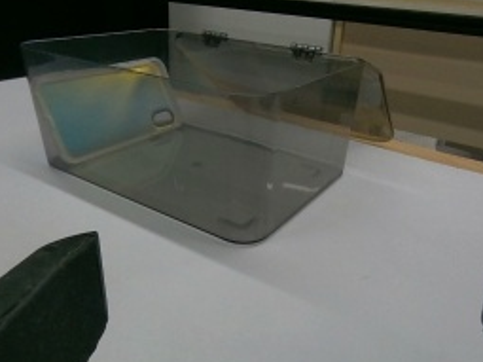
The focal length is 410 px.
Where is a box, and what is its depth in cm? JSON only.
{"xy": [199, 122], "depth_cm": 24.1}
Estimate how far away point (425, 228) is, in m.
0.30
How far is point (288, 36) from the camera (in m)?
1.50
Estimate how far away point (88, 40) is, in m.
0.36
